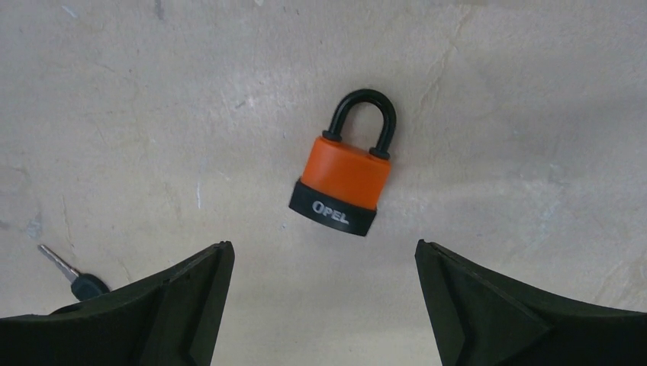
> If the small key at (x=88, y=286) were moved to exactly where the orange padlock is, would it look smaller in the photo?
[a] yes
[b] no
b
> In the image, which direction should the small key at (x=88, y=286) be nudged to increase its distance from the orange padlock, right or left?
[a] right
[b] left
b
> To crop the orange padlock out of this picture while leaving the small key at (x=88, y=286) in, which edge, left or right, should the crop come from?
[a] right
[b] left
a
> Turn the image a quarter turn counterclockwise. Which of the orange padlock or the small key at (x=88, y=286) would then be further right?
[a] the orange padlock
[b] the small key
b
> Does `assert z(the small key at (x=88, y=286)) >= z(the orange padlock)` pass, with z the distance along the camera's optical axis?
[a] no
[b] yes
b
